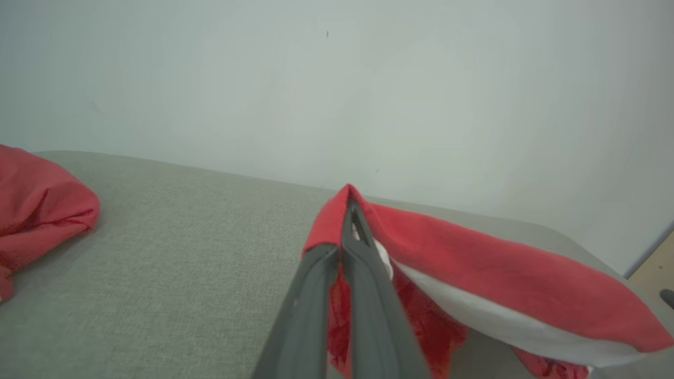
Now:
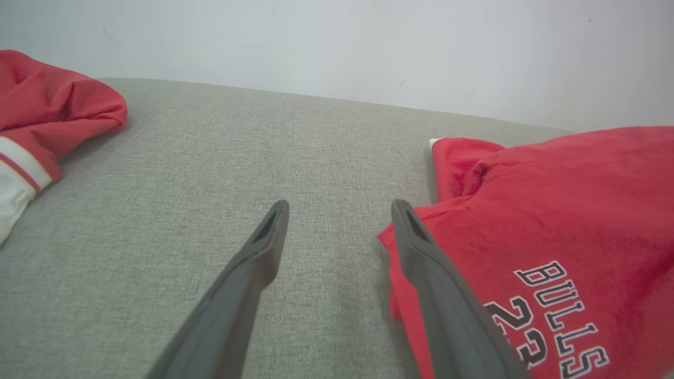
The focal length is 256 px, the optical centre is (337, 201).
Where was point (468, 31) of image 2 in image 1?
[434, 133]
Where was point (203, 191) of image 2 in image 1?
[166, 319]
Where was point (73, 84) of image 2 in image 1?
[47, 190]
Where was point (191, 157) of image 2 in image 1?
[159, 271]
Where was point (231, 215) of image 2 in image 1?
[193, 353]
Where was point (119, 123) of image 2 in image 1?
[87, 227]
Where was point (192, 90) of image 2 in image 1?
[171, 179]
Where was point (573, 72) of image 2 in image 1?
[525, 170]
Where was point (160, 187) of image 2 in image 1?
[120, 313]
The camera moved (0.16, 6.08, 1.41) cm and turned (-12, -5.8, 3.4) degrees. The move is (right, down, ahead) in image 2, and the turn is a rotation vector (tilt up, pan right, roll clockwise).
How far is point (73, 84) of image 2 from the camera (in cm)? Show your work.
In image 1: (47, 190)
Lens distortion: too large to triangulate
Estimated depth ≈ 20.4 cm
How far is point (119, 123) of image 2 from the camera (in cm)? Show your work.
In image 1: (87, 227)
Lens distortion: too large to triangulate
Estimated depth ≈ 23.1 cm
